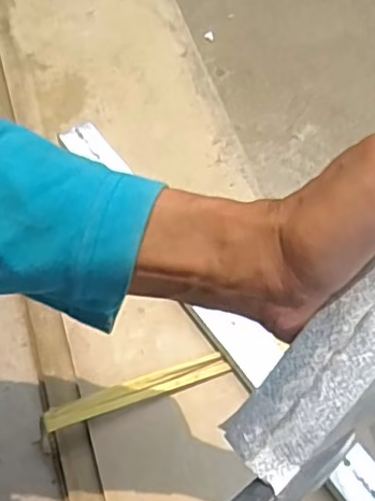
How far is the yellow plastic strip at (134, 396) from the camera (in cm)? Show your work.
Opposite edges: (41, 423), (224, 360)
True size ≈ 14.7 cm
Size in pixels = sqrt((224 - 41)^2 + (423 - 360)^2) = 194 px
Focal length ≈ 610 px
Depth = focal length * true size / size in pixels = 610 * 14.7 / 194 = 46.2 cm
